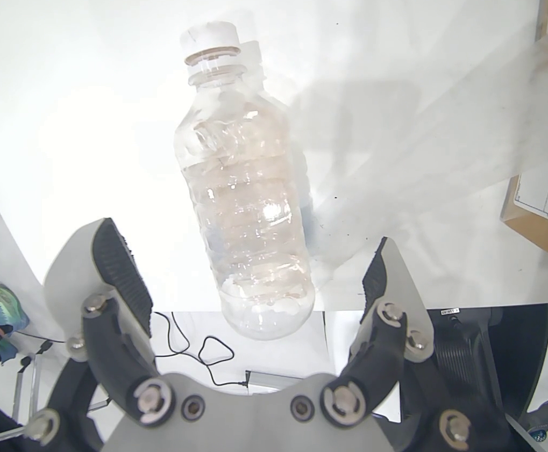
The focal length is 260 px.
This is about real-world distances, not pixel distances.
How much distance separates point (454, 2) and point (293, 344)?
3.645 feet

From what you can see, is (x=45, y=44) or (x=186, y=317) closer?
(x=45, y=44)

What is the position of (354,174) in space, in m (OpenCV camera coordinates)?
(0.055, -0.035, 0.181)

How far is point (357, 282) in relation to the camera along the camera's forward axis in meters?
0.217

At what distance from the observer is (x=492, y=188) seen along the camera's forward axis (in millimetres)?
174

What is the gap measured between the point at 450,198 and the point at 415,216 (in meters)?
0.024

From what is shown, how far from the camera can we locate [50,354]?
51.04 inches

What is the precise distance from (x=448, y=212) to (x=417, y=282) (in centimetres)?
6.1

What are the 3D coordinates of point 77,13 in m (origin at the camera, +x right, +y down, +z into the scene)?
(-0.133, -0.145, 0.152)

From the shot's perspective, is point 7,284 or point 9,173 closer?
point 9,173

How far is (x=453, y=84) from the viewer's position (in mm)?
153

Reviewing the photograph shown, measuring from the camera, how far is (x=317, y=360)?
42.60 inches

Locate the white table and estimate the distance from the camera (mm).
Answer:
(51, 75), 170 mm

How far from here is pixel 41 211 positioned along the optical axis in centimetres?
22.0

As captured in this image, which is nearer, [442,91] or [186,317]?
[442,91]

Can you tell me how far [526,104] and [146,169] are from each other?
0.256 metres

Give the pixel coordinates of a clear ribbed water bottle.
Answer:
(240, 189)

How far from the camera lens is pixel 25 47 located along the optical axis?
163 mm

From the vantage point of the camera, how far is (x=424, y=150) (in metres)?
0.170
